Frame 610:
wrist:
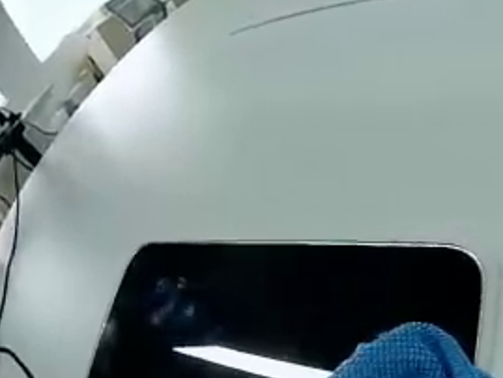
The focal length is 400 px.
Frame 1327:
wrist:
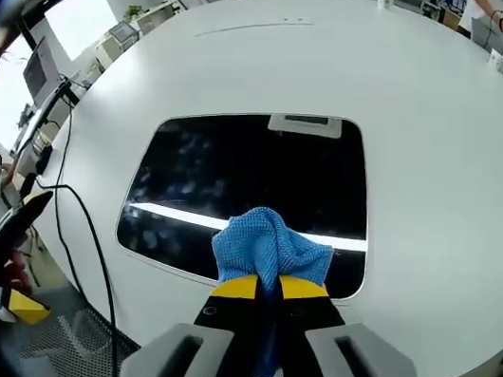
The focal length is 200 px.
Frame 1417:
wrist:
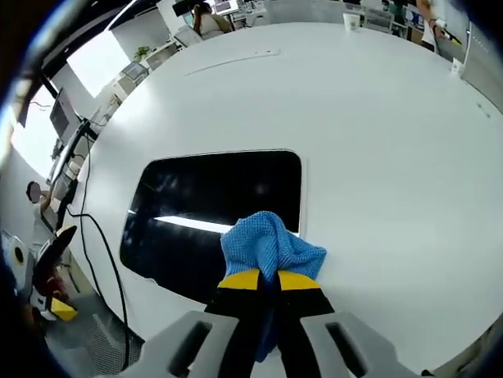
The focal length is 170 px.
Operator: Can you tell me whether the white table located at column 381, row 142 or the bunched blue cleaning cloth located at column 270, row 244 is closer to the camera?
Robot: The bunched blue cleaning cloth is closer to the camera.
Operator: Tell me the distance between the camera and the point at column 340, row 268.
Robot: I'd say 115 mm.
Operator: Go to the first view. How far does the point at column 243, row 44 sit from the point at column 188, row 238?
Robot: approx 295 mm
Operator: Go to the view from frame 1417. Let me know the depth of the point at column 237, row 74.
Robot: Depth: 308 mm.
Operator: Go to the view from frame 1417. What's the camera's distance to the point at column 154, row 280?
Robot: The point at column 154, row 280 sits about 148 mm away.
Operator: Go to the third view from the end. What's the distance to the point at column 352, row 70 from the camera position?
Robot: The camera is 294 mm from the point at column 352, row 70.
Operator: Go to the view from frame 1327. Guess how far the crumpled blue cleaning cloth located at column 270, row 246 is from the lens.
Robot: 110 mm, roughly.
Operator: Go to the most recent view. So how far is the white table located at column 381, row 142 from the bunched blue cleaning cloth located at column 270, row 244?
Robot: Looks like 173 mm.
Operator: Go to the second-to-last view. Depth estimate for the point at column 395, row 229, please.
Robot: Close to 127 mm.
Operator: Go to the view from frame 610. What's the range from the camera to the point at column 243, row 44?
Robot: Somewhere near 461 mm.
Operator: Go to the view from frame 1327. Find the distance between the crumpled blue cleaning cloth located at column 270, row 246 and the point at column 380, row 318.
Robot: Roughly 108 mm.
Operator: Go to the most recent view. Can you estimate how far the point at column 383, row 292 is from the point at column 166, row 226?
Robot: Roughly 225 mm.
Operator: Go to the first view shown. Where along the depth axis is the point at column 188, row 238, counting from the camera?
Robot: About 250 mm.
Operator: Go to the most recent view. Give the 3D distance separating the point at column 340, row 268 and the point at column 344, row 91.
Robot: ~247 mm
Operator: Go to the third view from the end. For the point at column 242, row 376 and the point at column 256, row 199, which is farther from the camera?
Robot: It's the point at column 256, row 199.
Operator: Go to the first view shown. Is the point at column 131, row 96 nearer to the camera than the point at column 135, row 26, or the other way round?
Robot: The point at column 131, row 96 is in front.
